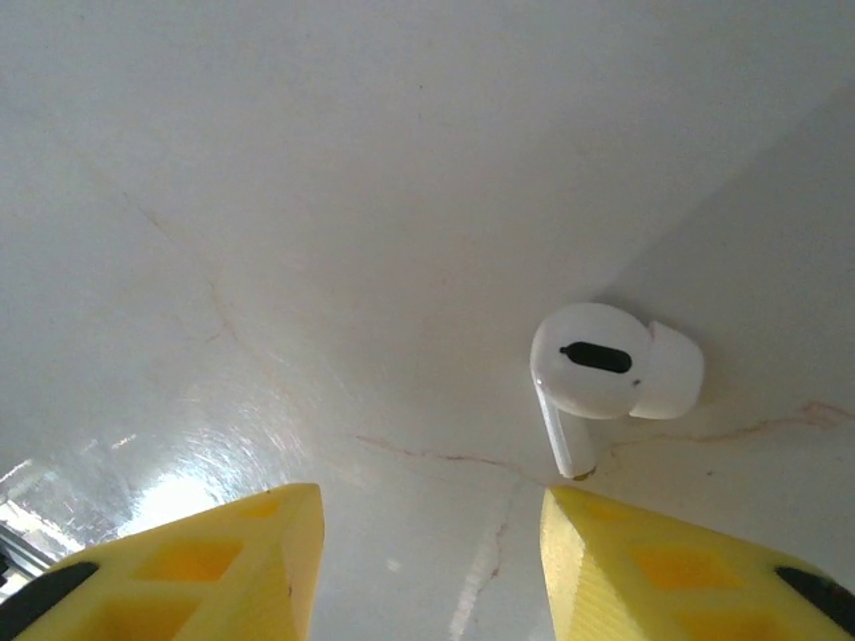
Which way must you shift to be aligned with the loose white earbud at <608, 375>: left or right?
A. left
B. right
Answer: B
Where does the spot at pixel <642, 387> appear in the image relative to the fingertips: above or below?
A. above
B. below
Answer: A
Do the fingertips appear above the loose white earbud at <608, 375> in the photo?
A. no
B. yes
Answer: A
